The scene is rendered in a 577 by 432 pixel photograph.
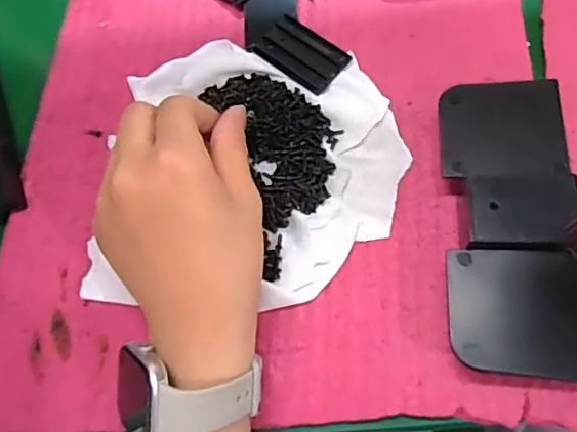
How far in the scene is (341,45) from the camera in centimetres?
37.3

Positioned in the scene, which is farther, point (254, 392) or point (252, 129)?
point (252, 129)

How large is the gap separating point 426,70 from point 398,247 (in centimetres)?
11.6

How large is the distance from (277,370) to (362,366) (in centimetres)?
4.4

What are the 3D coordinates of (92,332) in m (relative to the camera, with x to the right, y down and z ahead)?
(-0.104, 0.062, 0.345)

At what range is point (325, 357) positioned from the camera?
0.318 meters

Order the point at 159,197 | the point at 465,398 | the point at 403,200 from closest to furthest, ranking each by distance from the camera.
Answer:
1. the point at 159,197
2. the point at 465,398
3. the point at 403,200

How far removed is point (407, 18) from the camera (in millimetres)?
372

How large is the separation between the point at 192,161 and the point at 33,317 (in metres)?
0.151

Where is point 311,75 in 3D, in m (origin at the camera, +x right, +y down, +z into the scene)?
(0.014, -0.086, 0.356)

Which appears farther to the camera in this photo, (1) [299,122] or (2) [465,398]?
(1) [299,122]

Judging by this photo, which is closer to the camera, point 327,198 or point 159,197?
point 159,197

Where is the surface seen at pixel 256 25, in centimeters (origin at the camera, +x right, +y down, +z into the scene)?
(-2.0, -12.5, 38.2)

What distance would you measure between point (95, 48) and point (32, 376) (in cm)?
20.6

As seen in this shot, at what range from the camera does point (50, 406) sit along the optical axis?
1.111ft

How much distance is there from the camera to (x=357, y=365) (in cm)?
31.2

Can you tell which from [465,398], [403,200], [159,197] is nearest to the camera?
[159,197]

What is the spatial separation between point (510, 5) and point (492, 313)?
20.6cm

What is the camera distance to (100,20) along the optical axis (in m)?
0.413

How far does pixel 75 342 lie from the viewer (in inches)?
13.53

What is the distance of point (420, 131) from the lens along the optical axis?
1.131 ft

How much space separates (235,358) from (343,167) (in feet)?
0.408

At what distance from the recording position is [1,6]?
524 millimetres
